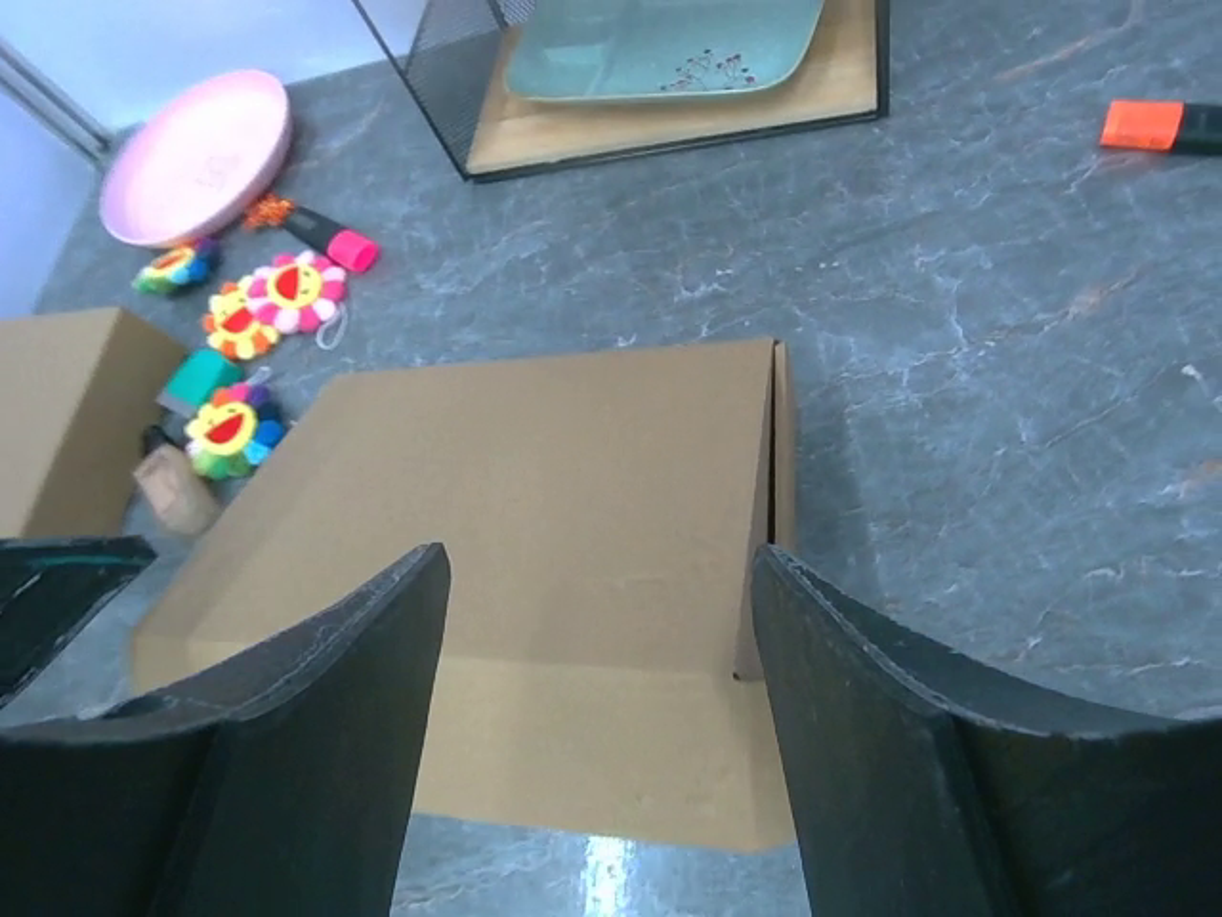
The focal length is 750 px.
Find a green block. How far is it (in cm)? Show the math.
Location: (205, 371)
Endpoints: (165, 405), (226, 359)
Size in the image = sqrt((226 - 165)**2 + (405 - 359)**2) = 76 px
Real size ~ 5.4 cm
Distance from the camera = focal length * real size / size in the image = 750 * 5.4 / 76 = 53.3 cm
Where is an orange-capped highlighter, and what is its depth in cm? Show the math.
Location: (1138, 125)
Endpoints: (1160, 149), (1163, 102)
Size in the image = sqrt((1163 - 1160)**2 + (149 - 102)**2) = 47 px
Real size ~ 2.5 cm
Distance from the camera = focal length * real size / size in the image = 750 * 2.5 / 47 = 39.9 cm
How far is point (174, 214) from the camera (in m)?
0.658
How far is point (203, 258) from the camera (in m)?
0.606
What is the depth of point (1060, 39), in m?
0.444
